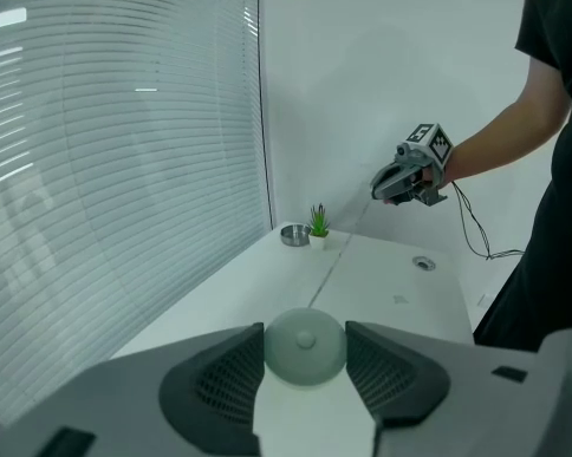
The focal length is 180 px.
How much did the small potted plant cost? I can't tell the plant's price from the photo.
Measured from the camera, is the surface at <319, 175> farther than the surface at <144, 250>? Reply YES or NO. YES.
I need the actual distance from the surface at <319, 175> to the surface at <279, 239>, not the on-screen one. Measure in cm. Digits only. 42.6
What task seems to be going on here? Moving a held object over a table.
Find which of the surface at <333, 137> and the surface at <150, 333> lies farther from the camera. surface at <333, 137>
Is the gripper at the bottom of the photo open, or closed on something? It is closed on a round, pale green object.
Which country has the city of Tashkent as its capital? Tashkent is the capital of Uzbekistan.
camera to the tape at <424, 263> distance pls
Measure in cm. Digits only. 39.7
